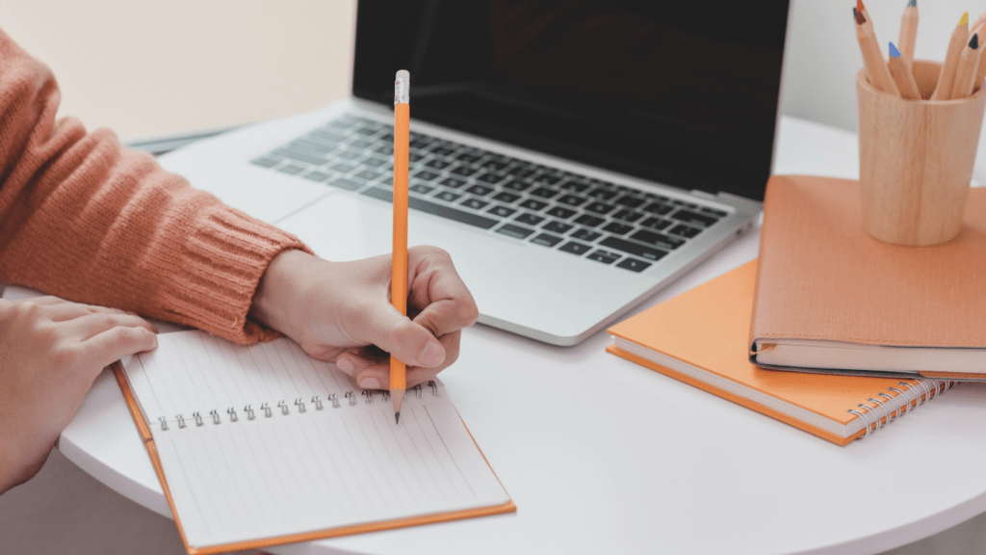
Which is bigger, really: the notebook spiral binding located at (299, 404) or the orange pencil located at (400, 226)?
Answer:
The orange pencil.
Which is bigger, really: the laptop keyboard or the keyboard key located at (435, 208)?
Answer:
The laptop keyboard.
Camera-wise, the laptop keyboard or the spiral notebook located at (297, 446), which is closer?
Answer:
The spiral notebook.
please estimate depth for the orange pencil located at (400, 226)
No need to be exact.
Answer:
~65 cm.
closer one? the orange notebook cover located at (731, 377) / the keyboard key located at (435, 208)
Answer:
The orange notebook cover.
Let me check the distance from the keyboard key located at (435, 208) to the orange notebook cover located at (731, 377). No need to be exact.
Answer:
~27 cm.
